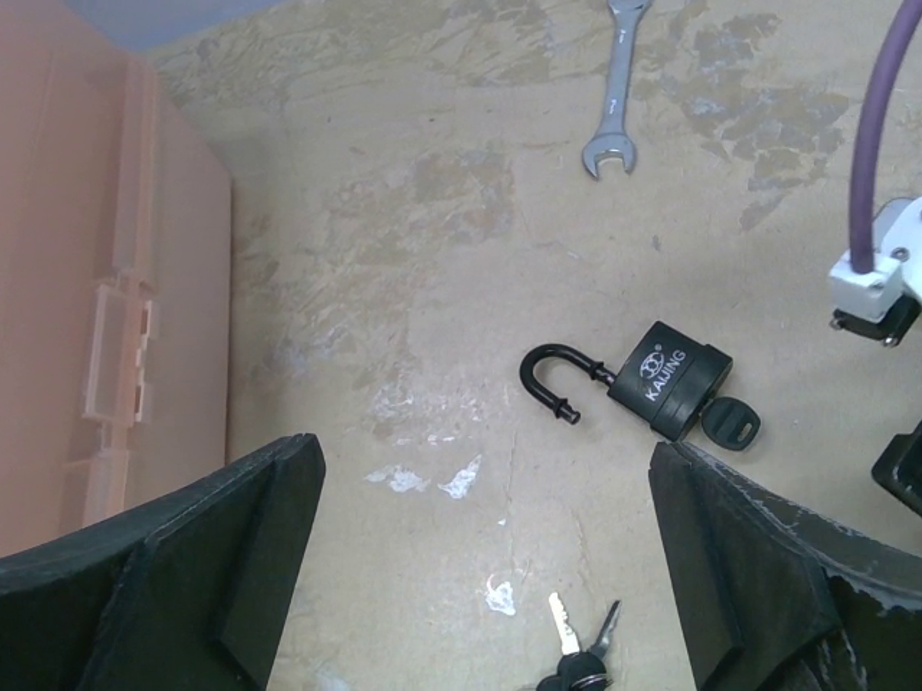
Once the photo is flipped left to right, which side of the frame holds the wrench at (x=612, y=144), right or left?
Left.

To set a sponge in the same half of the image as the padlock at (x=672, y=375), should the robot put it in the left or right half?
Right.

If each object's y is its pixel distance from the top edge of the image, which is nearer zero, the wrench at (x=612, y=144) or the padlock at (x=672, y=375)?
The wrench.

